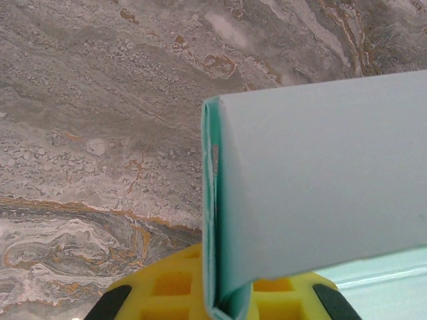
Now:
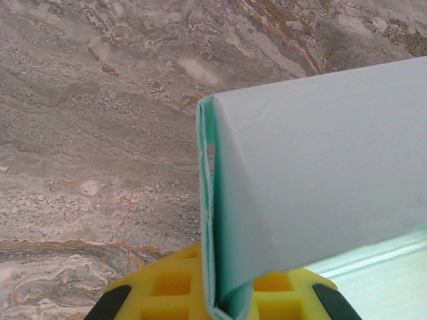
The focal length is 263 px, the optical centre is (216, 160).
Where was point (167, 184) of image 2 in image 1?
[182, 151]
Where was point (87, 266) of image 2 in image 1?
[87, 232]
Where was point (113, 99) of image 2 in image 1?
[130, 50]
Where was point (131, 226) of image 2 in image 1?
[139, 193]
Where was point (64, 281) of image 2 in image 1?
[61, 247]
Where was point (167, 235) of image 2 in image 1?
[178, 207]
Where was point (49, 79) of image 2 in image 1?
[59, 17]
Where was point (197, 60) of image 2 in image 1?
[227, 17]
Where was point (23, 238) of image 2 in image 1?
[18, 194]
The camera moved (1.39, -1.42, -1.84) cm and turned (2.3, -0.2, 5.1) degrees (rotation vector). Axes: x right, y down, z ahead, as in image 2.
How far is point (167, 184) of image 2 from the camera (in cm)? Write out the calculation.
Match in image 1: (182, 151)
Lens distortion: small
Corrected for the turn = (182, 151) rotated by (-2.3, 0.2, -5.1) degrees = (183, 165)
Shift in y = 165 − 184 = -19 px
Pixels from centre = 165 − 160 = 5 px
Depth = (focal length × move down − pixels from centre × move ahead) / shift = (263 × (-1.42) − 5 × (-1.84)) / (-19) = (-373.46 − (-9.2)) / (-19) = -364.26 / (-19) = 19.2 cm
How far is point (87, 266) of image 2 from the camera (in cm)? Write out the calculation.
Match in image 1: (87, 232)
Lens distortion: small
Corrected for the turn = (87, 232) rotated by (-2.3, 0.2, -5.1) degrees = (94, 255)
Shift in y = 255 − 266 = -11 px
Pixels from centre = 255 − 160 = 95 px
Depth = (focal length × move down − pixels from centre × move ahead) / shift = (263 × (-1.42) − 95 × (-1.84)) / (-11) = (-373.46 − (-174.8)) / (-11) = -198.66 / (-11) = 18.1 cm
